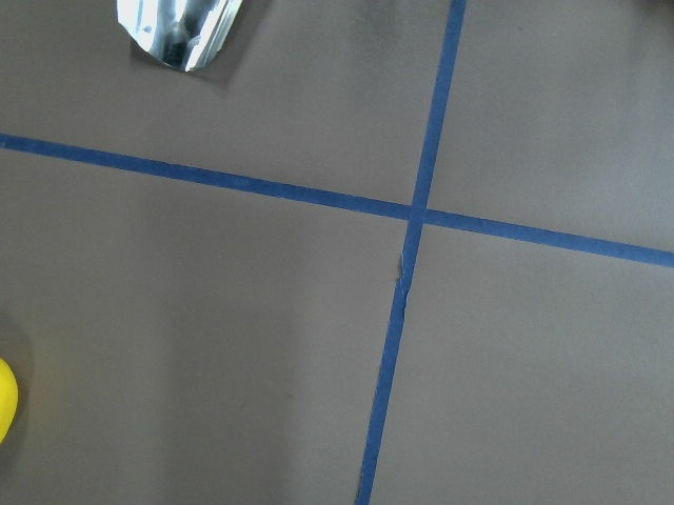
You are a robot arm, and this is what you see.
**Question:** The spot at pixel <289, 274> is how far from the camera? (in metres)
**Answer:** It's about 0.333 metres away.

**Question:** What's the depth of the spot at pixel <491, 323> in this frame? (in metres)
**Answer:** Roughly 0.331 metres from the viewpoint.

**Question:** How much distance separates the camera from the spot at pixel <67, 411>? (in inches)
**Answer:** 13.5 inches.

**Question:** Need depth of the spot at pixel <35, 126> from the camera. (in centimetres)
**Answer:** Close to 33.2 centimetres.

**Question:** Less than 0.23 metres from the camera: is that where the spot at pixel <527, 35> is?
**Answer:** No.

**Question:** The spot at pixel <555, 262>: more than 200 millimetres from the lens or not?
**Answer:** Yes.

